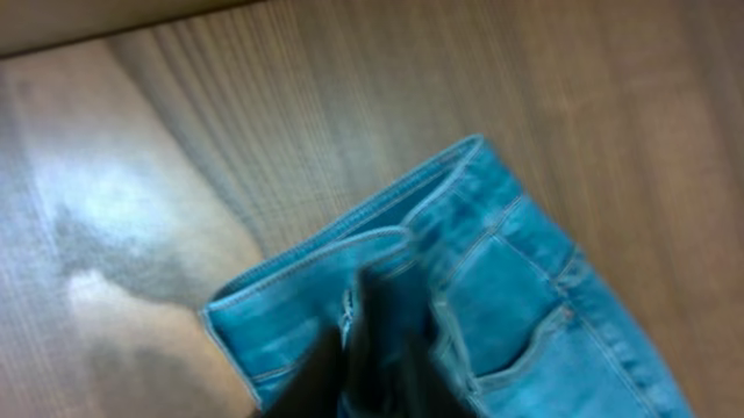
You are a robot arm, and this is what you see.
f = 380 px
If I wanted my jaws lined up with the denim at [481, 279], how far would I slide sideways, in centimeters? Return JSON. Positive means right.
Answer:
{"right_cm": 5.9}
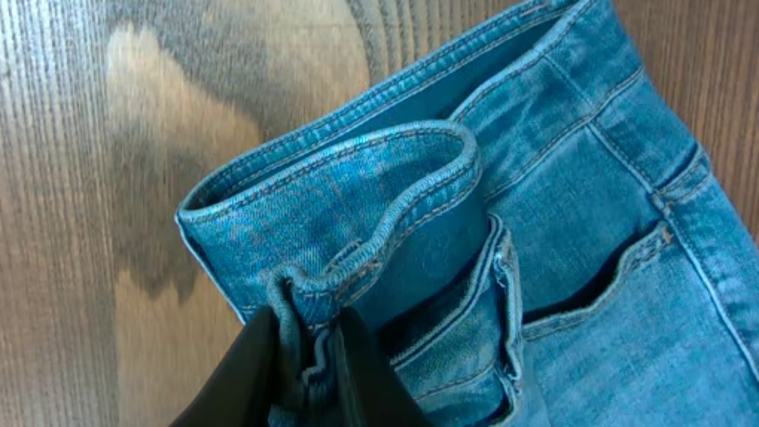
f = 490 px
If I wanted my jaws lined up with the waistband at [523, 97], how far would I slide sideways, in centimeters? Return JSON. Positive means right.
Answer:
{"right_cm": 8.3}
